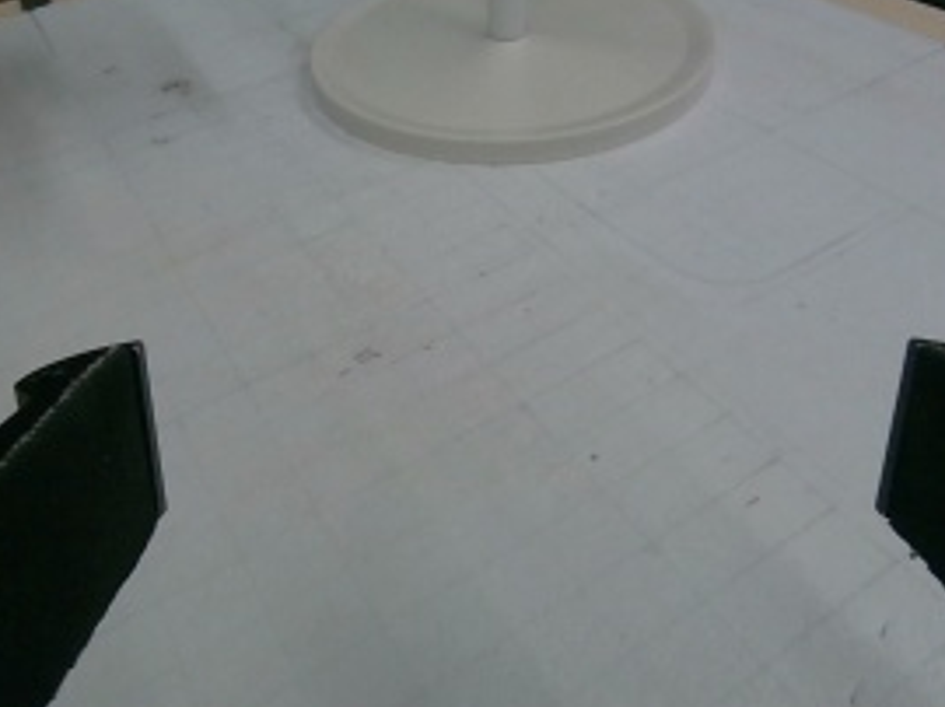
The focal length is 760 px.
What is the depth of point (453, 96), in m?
0.354
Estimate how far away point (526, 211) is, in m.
0.303
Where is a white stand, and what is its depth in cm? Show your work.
Location: (547, 82)
Edges: (316, 42), (712, 42)
Apparent span = 712 − 316 = 396 px
Real span ≈ 20.2 cm
Depth = focal length × real span ÷ apparent span = 760 × 20.2 ÷ 396 = 38.8 cm
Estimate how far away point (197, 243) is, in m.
0.306
